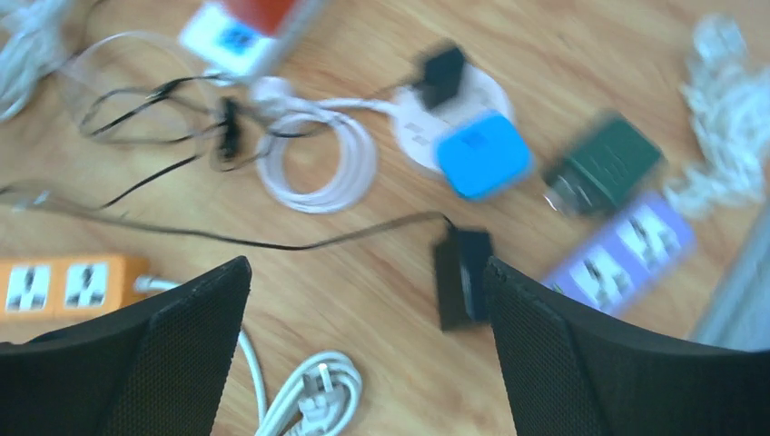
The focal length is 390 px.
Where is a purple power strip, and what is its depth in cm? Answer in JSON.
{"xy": [646, 240], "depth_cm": 29.7}
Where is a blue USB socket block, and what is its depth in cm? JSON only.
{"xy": [485, 156], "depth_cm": 30.4}
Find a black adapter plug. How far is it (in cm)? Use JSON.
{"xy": [463, 252], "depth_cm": 29.0}
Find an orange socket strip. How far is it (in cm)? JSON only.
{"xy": [78, 286], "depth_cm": 31.8}
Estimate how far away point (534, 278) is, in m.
0.33
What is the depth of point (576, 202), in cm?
31.7
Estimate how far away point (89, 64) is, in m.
0.40
